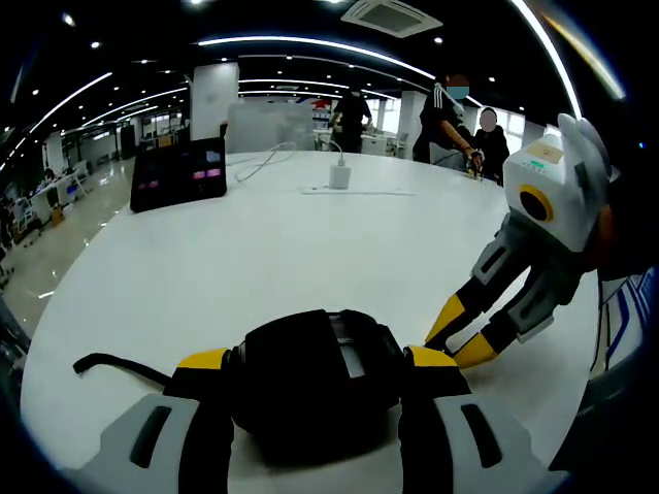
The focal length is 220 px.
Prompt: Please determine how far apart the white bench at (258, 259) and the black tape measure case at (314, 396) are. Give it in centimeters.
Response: approx. 20.5 cm

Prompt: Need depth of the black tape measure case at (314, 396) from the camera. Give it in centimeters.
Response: approx. 6.3 cm

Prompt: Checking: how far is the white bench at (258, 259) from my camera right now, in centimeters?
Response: approx. 24.8 cm

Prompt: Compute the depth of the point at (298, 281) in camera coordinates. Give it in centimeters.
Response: approx. 22.6 cm

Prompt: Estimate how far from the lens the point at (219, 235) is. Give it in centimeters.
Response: approx. 28.4 cm

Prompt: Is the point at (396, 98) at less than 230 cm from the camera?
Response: no

